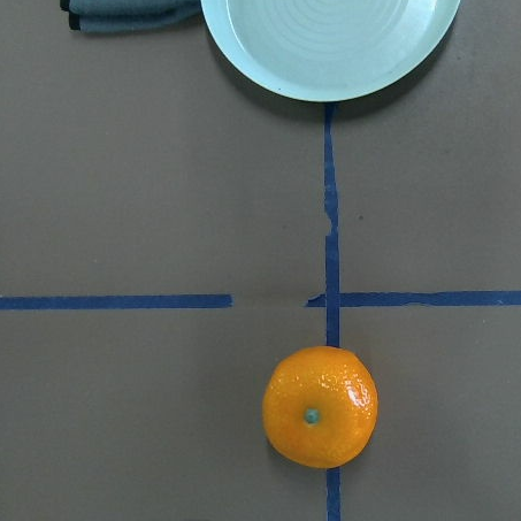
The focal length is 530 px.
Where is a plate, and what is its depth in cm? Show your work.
Position in the image: (318, 35)
Edge pixels: (212, 35), (443, 35)
Apparent span = 443 − 212 = 231 px
Actual span ≈ 16.1 cm
Depth = focal length × actual span / apparent span = 530 × 16.1 / 231 = 36.9 cm
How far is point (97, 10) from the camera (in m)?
0.395
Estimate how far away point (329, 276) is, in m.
0.375
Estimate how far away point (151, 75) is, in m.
0.402
